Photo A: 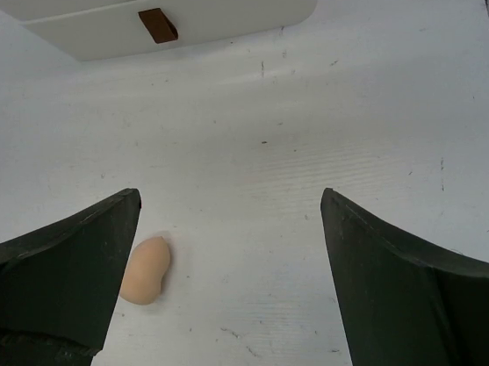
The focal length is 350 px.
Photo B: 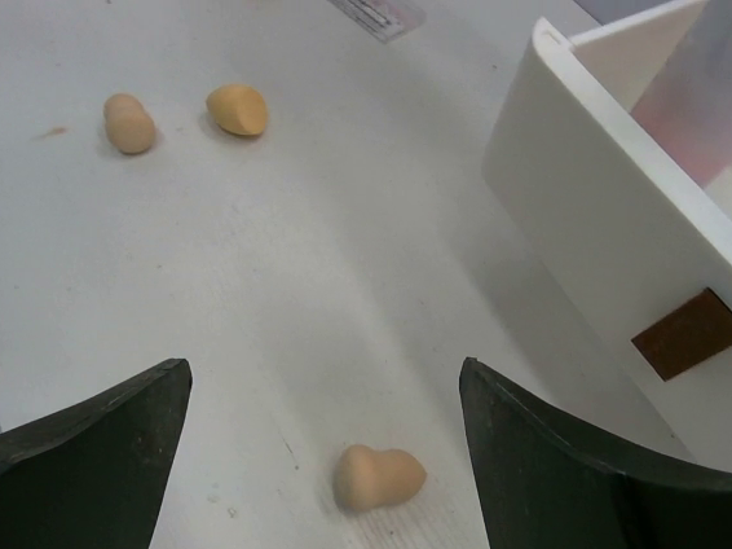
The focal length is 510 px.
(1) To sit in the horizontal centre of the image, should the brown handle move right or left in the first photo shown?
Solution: right
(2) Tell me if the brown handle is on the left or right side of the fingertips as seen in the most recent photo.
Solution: right
